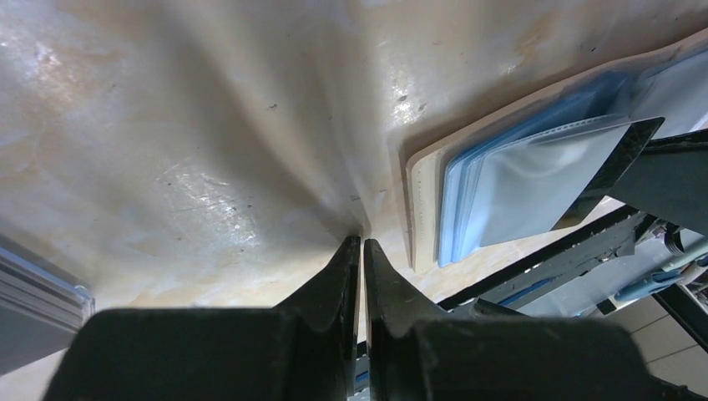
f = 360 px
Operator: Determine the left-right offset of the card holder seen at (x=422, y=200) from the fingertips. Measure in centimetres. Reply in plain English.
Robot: 2.3 cm to the right, approximately.
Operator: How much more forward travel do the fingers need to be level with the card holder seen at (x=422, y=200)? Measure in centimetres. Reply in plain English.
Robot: The card holder seen at (x=422, y=200) is 0.7 cm ahead.
